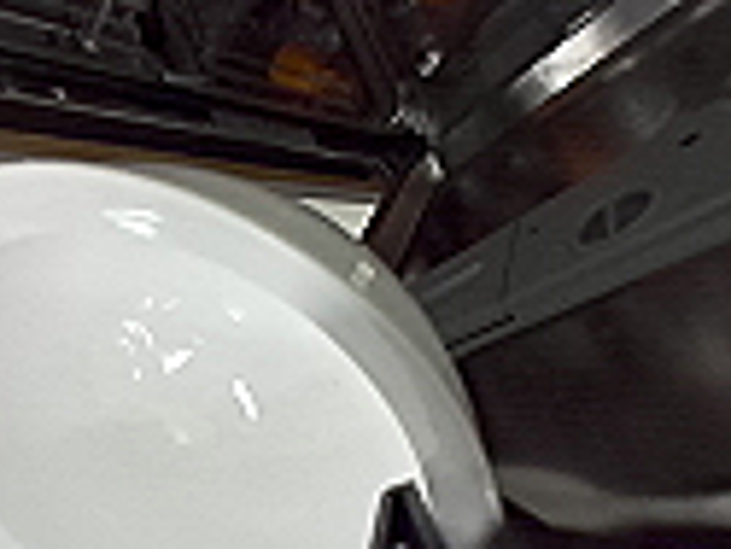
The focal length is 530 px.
Could you work out the distance between the spot at (125, 312) and the spot at (102, 429)?
A: 5 cm
B: 2 cm
A
What distance separates the spot at (254, 324) from the spot at (295, 370)? Roughly is fine.
2 cm
In this picture, how far from the camera is the spot at (295, 370)?
A: 6 cm
B: 9 cm
C: 15 cm
C
How far into the scene is the spot at (102, 429), counting from the camera?
A: 17 cm
B: 34 cm
A
Estimate the distance that separates the spot at (108, 289) and the spot at (137, 499).
A: 7 cm
B: 3 cm
C: 16 cm
A
how much further back is the spot at (102, 137) compared to the spot at (108, 289)
A: 14 cm
B: 27 cm
B
Which is farther from the spot the photo was taken from, the spot at (254, 324) or the spot at (137, 499)?
A: the spot at (254, 324)
B: the spot at (137, 499)
B
What's the camera depth reading for the spot at (125, 312)?
A: 15 cm
B: 22 cm
A
